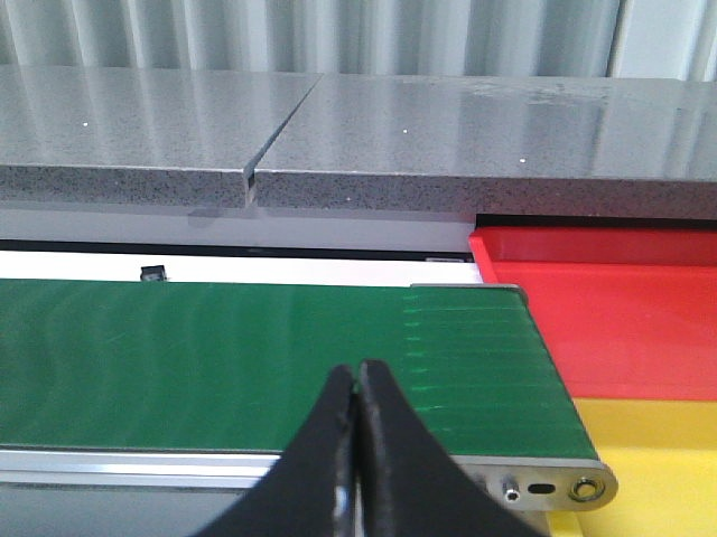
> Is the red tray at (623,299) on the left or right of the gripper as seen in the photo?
right
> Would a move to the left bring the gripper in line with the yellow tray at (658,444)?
no
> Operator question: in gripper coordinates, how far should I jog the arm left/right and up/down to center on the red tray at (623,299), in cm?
23.3 right and 13.9 down
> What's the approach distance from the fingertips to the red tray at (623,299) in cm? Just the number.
35.4
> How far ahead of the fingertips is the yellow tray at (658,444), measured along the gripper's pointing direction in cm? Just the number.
17.6
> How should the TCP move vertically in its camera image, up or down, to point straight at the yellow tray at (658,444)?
down
